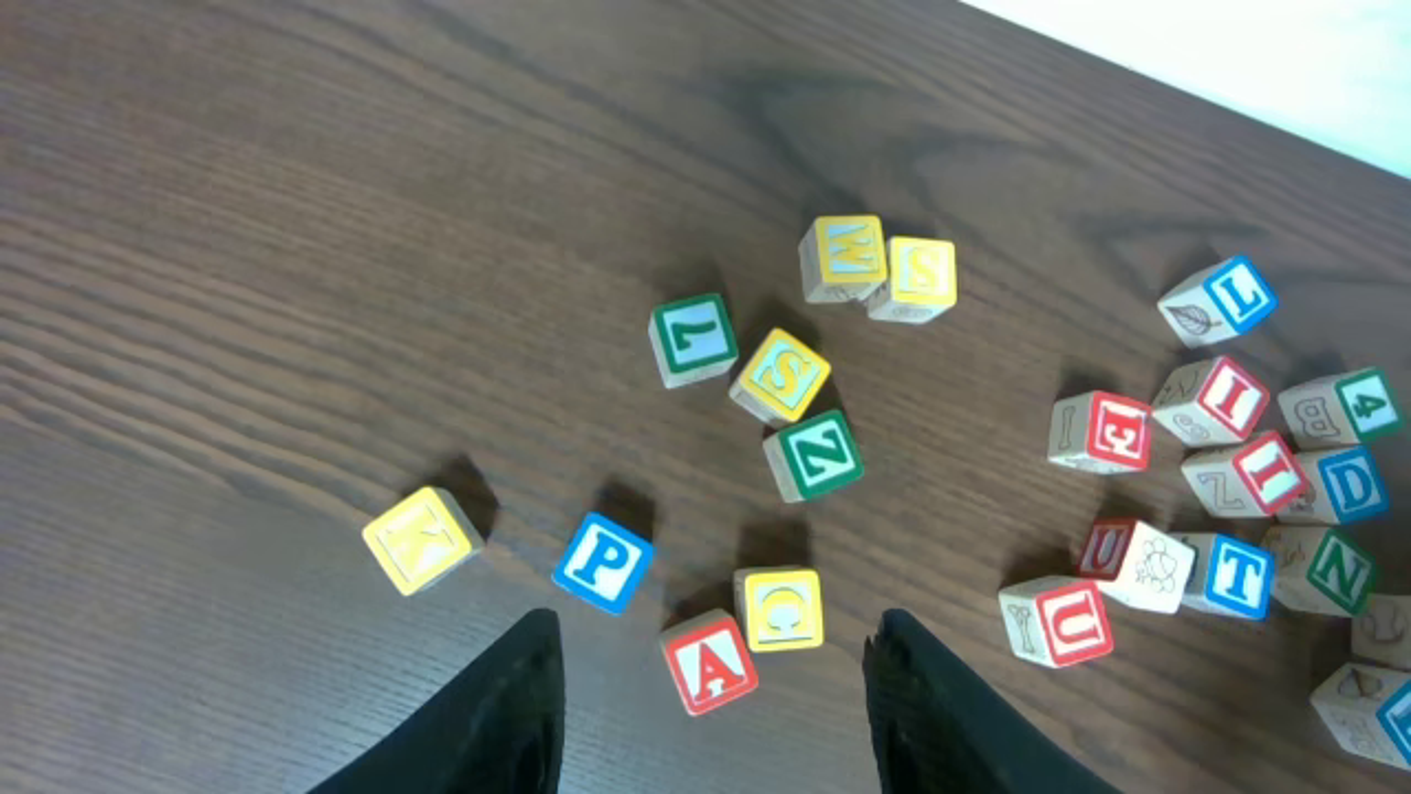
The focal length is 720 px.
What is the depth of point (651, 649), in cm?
30.1
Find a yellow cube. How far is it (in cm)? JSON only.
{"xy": [777, 592], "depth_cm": 28.2}
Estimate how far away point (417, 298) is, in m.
0.314
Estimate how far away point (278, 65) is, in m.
0.324
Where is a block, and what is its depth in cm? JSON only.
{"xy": [1222, 301], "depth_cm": 33.5}
